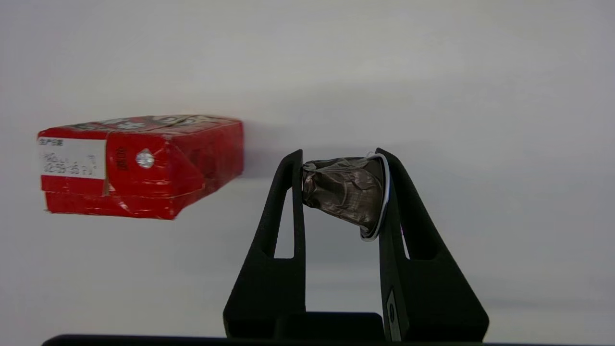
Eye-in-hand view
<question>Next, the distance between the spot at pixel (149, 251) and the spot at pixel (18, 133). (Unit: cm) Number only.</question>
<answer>11</answer>
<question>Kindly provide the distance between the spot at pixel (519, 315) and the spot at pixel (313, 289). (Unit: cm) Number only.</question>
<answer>13</answer>
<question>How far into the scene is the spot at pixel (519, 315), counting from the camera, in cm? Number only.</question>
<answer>20</answer>
